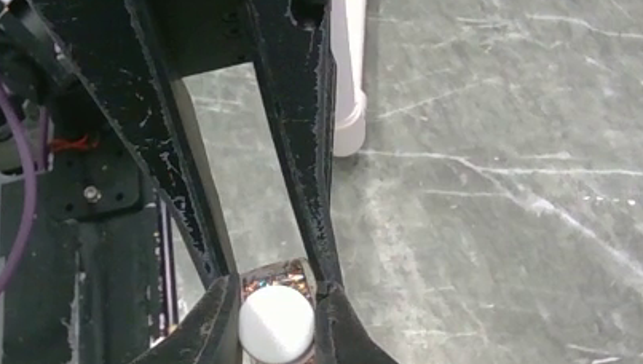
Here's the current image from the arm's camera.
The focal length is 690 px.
[request] Say which is more distant from the camera: the point at (262, 8) or the point at (232, 123).
[reply] the point at (232, 123)
[request] In this picture, how far from the camera is the point at (232, 211)? Give it in inches.
[reply] about 20.2 inches
[request] Please tell me the depth of the point at (278, 355) as seen from the camera. Give it in inches.
[reply] about 5.2 inches
[request] the camera and the point at (361, 98) less than 8.5 inches apart?
[reply] no
[request] Can you estimate how far the point at (278, 355) is from the point at (361, 98)? Give it in inches.
[reply] about 15.3 inches
[request] how far apart the point at (93, 152) and the point at (232, 123)
Give it in inches.
[reply] about 4.4 inches
